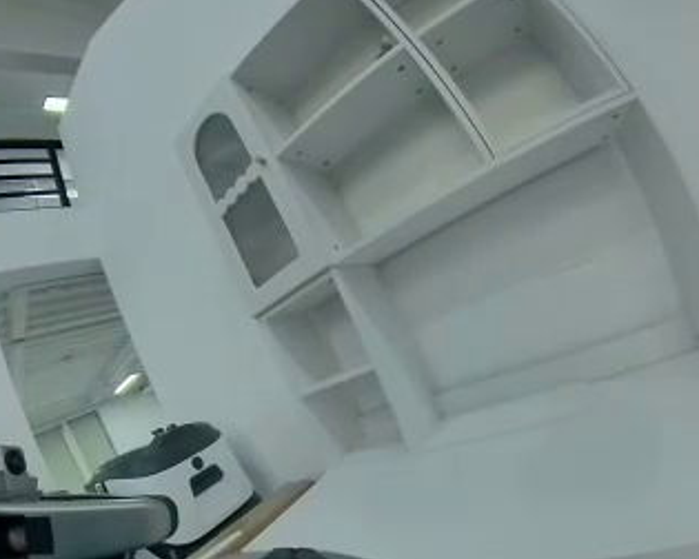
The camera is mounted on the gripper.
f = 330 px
Range to point [356, 422]? Round it. Reply in plain English.
Answer:
Point [356, 422] sits about 104cm away.
I want to know how far point [393, 535] is from the camera. Round it. Reply in plain English.
Answer:
44cm or so.
Please tell me whether point [342, 449] or point [480, 546] is farther from the camera. Reply in plain English.
Answer:
Probably point [342, 449].
